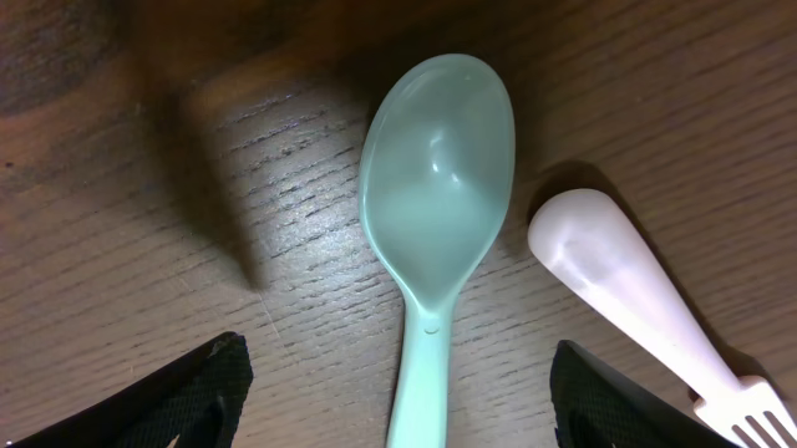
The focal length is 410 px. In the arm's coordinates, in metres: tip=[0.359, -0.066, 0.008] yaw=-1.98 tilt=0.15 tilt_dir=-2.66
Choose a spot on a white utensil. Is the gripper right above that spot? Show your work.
White utensil: pixel (588, 244)
Where the gripper would land: (386, 310)
Gap right in the image ~ 0.048 m
Gap up in the image ~ 0.026 m
Image right, in the arm's axes = (cos(yaw), sin(yaw)) = (cos(-1.98), sin(-1.98)) = (-0.398, -0.917)
Image up, in the arm's axes = (-sin(yaw), cos(yaw)) = (0.917, -0.398)
Move = gap right * image right + gap up * image up = 0.048 * (-0.398, -0.917) + 0.026 * (0.917, -0.398) = (0.005, -0.054) m
Goal = tip + move = (0.359, -0.066) + (0.005, -0.054) = (0.364, -0.120) m
Length of the move = sqrt(0.005**2 + (-0.054)**2) = 0.054 m
Lined up (within 0.02 m)? 0.054 >= 0.02, so no
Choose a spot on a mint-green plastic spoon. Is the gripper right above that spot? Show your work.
Mint-green plastic spoon: pixel (438, 153)
Where the gripper would land: (386, 310)
Gap right in the image ~ 0.011 m
Gap up in the image ~ 0.048 m
Image right, in the arm's axes = (cos(yaw), sin(yaw)) = (cos(-1.98), sin(-1.98)) = (-0.398, -0.917)
Image up, in the arm's axes = (-sin(yaw), cos(yaw)) = (0.917, -0.398)
Move = gap right * image right + gap up * image up = 0.011 * (-0.398, -0.917) + 0.048 * (0.917, -0.398) = (0.040, -0.029) m
Goal = tip + move = (0.359, -0.066) + (0.040, -0.029) = (0.399, -0.095) m
Length of the move = sqrt(0.040**2 + (-0.029)**2) = 0.049 m
Lined up (within 0.02 m)? 0.049 >= 0.02, so no
